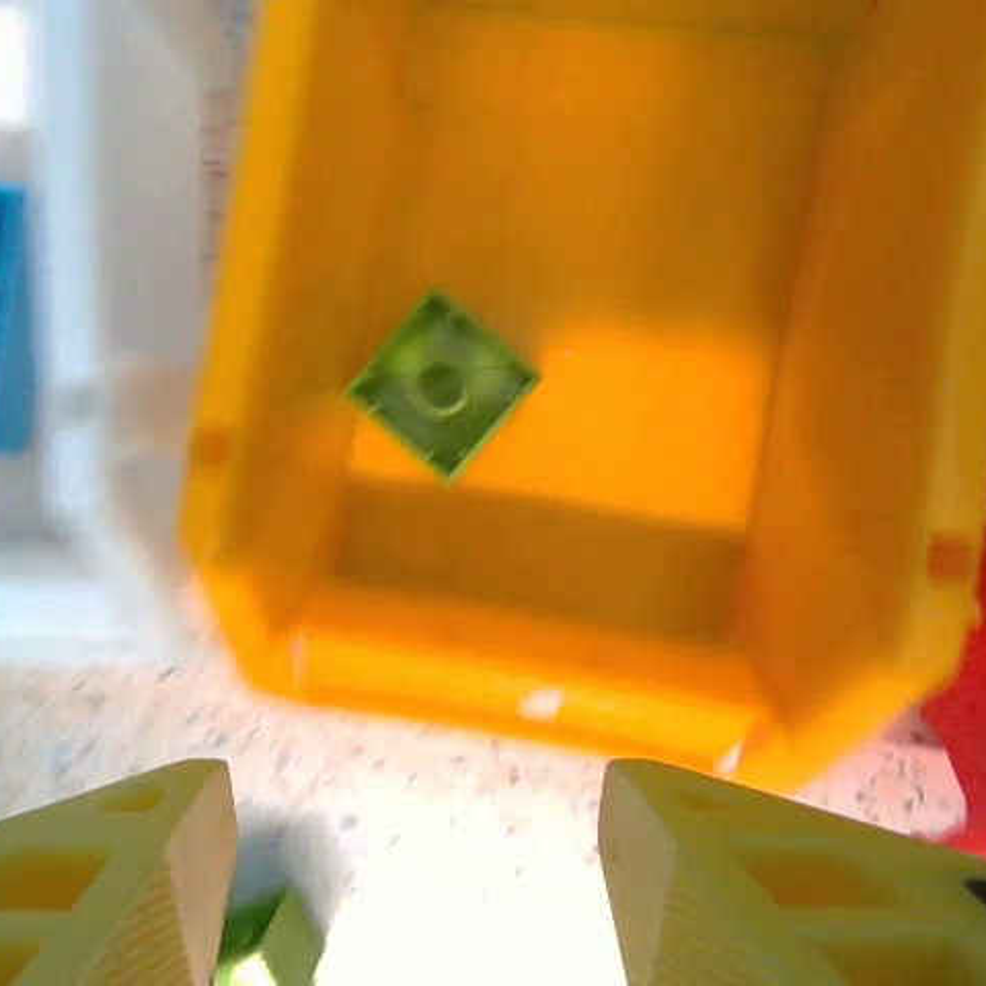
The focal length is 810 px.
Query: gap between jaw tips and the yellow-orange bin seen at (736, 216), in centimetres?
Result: Approximately 16 cm
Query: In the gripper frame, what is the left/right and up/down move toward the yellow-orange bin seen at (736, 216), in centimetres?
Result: Right by 8 cm; up by 5 cm
